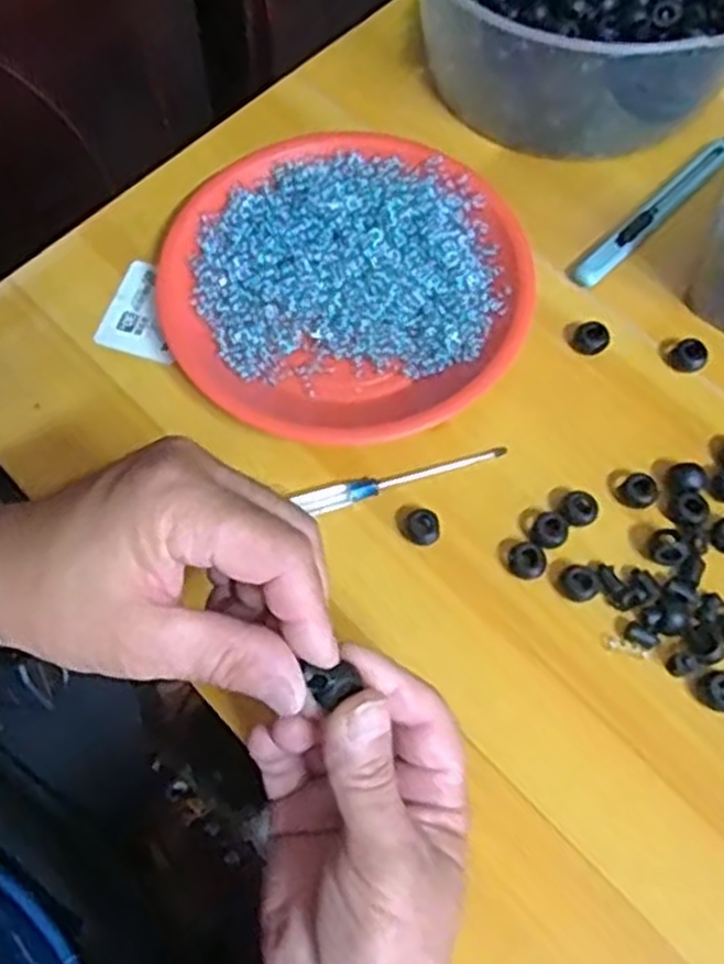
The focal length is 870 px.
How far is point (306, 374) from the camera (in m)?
0.465
